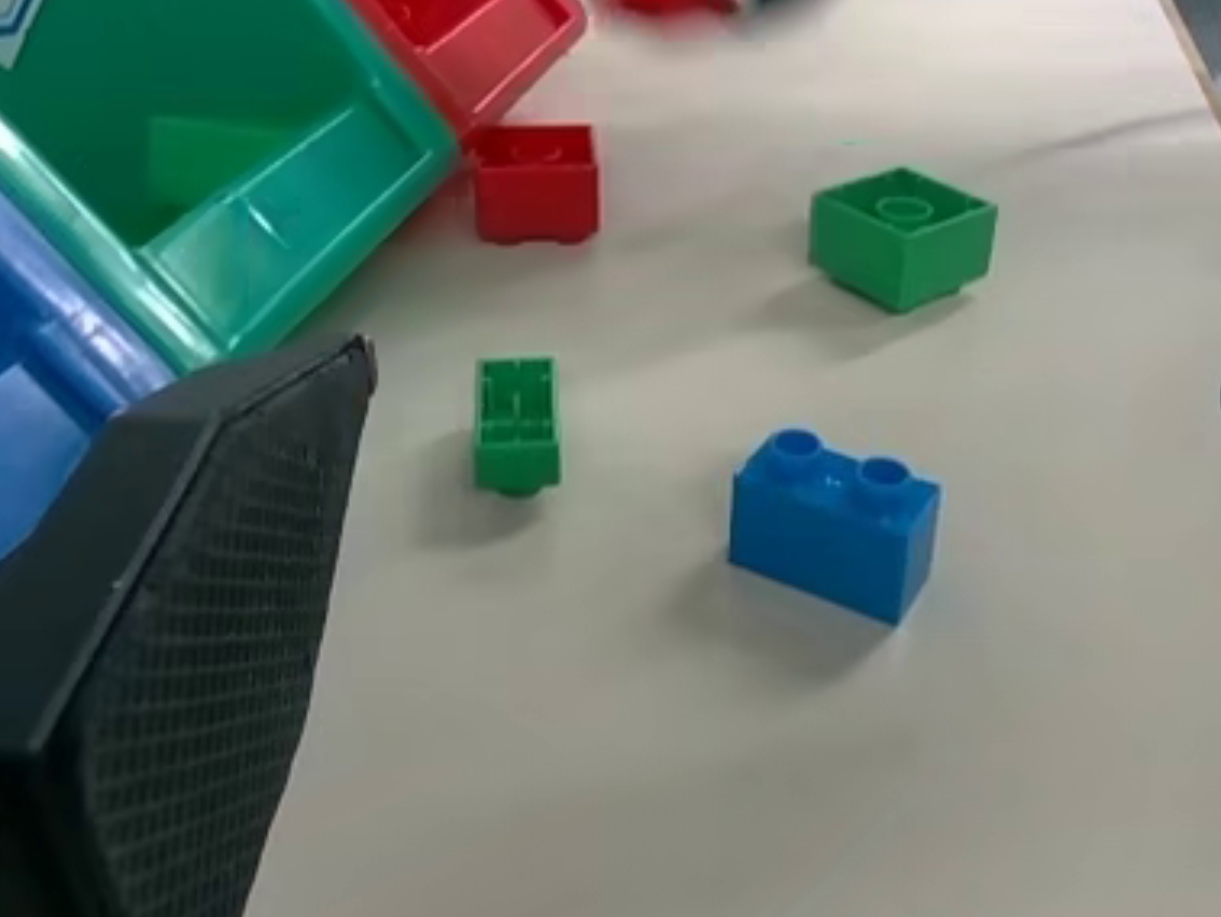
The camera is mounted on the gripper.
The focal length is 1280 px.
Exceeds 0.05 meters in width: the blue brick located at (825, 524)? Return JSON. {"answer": false}
